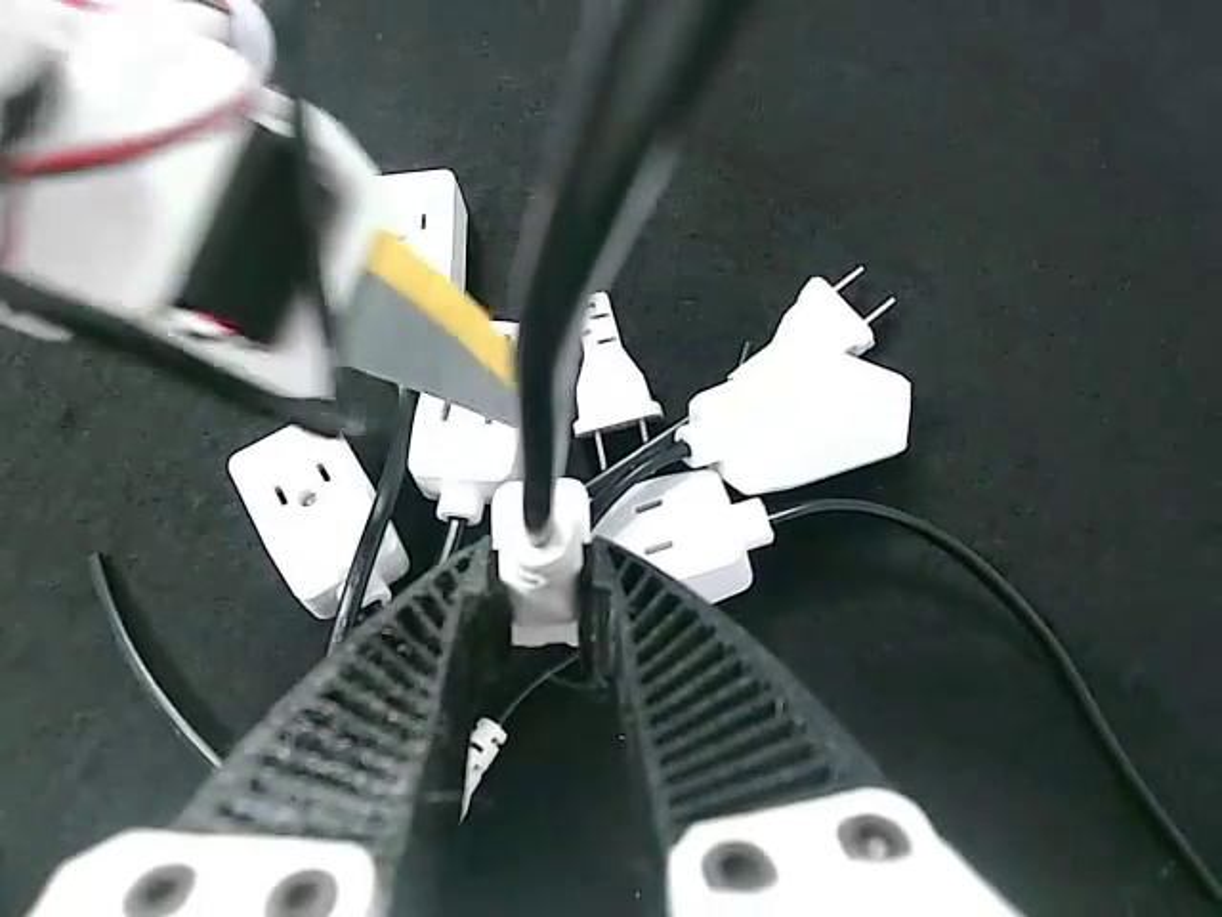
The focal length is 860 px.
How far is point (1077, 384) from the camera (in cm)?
22.9
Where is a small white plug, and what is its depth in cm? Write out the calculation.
Pixel: (537, 574)
Edges: (497, 562), (583, 562)
Size in pixels = 583 − 497 = 86 px
Physical size ≈ 1.3 cm
Depth = focal length × physical size ÷ size in pixels = 860 × 1.3 ÷ 86 = 13.0 cm
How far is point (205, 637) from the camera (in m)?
0.213
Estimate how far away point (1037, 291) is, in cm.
24.3
